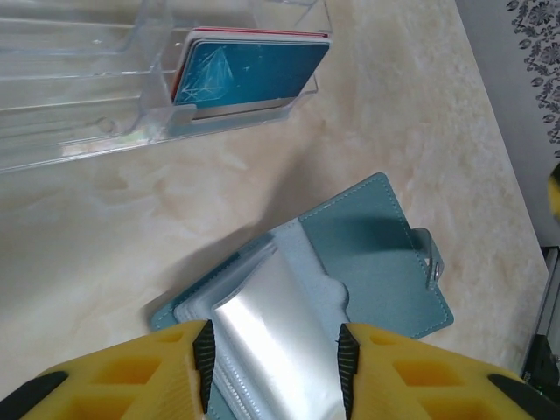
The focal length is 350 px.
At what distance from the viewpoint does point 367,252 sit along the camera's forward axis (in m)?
0.20

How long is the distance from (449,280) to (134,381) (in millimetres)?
333

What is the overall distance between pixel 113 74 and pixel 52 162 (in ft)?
0.17

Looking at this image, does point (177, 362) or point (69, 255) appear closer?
point (177, 362)

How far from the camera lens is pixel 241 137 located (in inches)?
8.11

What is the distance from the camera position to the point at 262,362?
172mm

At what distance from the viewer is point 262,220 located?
0.21 metres

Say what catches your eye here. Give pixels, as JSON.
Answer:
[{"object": "clear compartmented tray", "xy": [78, 96]}]

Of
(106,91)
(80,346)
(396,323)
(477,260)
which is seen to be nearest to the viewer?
(80,346)

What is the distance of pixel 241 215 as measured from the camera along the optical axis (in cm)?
19.7

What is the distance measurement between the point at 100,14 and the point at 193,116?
7.0cm

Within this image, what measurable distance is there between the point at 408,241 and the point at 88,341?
172 millimetres

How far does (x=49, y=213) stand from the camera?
139 millimetres

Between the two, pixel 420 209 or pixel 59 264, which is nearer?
pixel 59 264

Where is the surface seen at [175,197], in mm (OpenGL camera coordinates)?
(-50, 8, -174)

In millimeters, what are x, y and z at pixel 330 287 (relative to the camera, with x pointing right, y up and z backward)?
(33, -44, -203)

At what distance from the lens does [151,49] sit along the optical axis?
0.18m

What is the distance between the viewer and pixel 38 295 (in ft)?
0.43
